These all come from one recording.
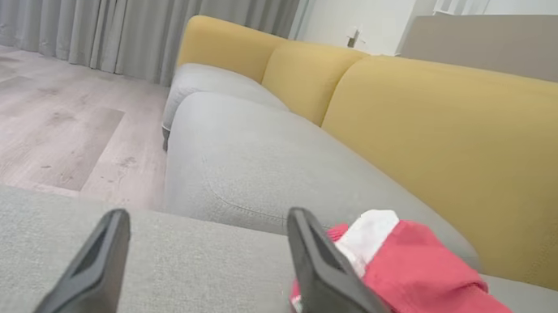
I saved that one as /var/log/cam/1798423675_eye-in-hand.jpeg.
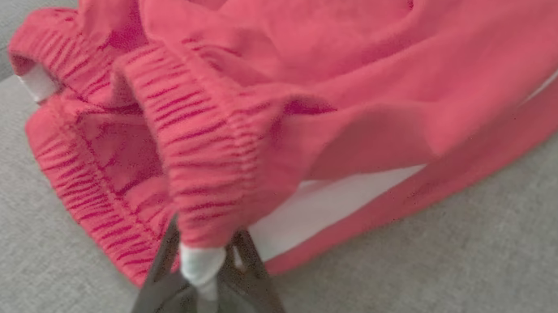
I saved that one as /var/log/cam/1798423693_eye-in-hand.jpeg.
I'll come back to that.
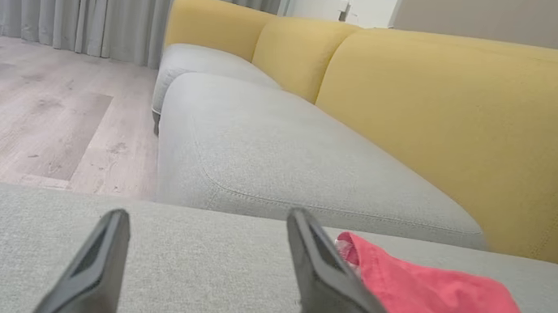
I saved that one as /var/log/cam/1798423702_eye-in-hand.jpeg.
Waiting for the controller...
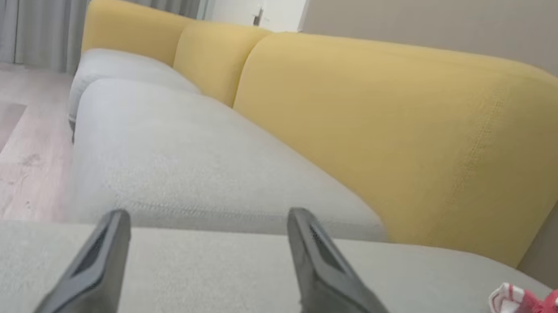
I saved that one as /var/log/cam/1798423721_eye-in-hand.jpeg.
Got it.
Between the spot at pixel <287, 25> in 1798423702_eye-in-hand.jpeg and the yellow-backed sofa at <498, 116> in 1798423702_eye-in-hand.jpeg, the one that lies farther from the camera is the spot at pixel <287, 25> in 1798423702_eye-in-hand.jpeg.
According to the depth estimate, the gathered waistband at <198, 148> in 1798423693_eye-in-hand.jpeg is 0.08m from the camera.
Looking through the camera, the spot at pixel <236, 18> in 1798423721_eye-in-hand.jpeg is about 2.67m away.
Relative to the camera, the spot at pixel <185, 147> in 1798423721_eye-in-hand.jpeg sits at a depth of 0.76m.
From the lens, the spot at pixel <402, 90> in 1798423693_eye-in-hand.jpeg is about 0.15m away.
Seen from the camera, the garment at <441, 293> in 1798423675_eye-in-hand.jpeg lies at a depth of 0.32m.
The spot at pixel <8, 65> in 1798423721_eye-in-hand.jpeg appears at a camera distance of 2.78m.
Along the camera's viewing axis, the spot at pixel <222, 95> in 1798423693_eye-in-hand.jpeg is 0.08m out.
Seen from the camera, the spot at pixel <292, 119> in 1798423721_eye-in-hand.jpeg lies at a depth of 1.26m.
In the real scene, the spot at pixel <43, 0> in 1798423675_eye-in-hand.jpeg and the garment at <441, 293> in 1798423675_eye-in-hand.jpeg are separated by 3.69m, point to point.
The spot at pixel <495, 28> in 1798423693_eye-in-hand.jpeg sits 0.17m from the camera.
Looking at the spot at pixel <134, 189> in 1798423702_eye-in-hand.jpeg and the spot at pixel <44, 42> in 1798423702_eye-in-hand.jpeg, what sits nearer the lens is the spot at pixel <134, 189> in 1798423702_eye-in-hand.jpeg.
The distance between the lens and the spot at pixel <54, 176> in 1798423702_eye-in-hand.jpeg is 1.10m.
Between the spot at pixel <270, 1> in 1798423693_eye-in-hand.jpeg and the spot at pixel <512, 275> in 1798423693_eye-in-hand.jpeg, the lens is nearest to the spot at pixel <512, 275> in 1798423693_eye-in-hand.jpeg.
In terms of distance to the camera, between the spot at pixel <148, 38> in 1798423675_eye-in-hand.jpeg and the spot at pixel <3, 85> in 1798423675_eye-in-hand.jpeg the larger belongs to the spot at pixel <148, 38> in 1798423675_eye-in-hand.jpeg.
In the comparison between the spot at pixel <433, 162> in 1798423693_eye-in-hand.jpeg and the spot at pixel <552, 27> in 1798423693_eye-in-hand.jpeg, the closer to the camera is the spot at pixel <433, 162> in 1798423693_eye-in-hand.jpeg.
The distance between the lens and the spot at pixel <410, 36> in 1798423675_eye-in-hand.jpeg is 1.94m.
